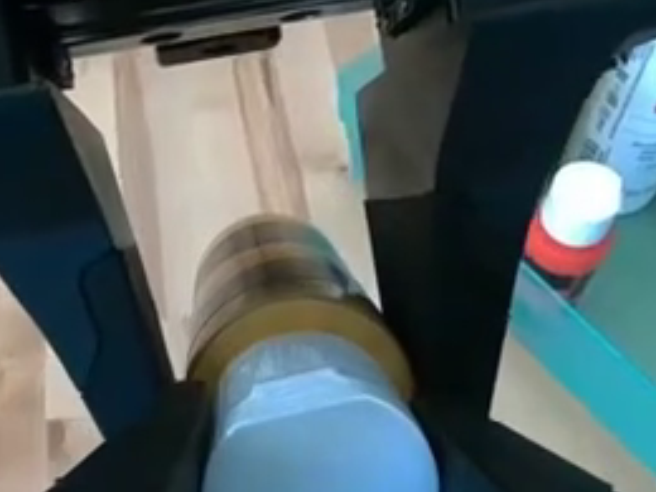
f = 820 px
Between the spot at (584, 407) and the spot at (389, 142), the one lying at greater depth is the spot at (584, 407).
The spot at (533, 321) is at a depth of 37.2 centimetres.
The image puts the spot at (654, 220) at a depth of 43.4 centimetres.
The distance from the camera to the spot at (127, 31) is 10.8 centimetres.
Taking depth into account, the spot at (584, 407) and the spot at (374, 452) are 31.9 centimetres apart.
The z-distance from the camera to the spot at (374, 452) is 8.9 centimetres.
